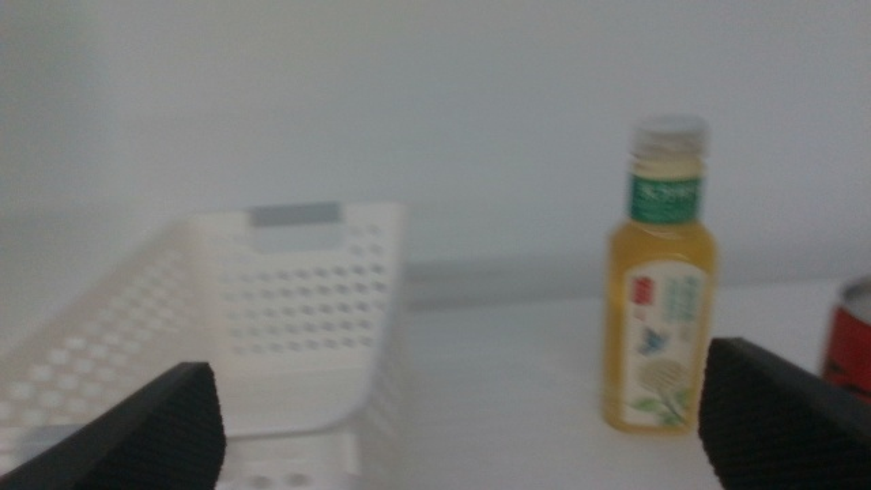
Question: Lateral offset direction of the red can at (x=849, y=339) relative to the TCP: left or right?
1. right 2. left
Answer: 1

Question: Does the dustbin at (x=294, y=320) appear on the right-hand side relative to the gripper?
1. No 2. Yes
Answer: 1

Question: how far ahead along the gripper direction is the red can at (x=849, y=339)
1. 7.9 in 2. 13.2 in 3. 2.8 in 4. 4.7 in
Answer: 4

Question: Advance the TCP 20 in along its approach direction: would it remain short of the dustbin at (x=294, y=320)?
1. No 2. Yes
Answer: 1

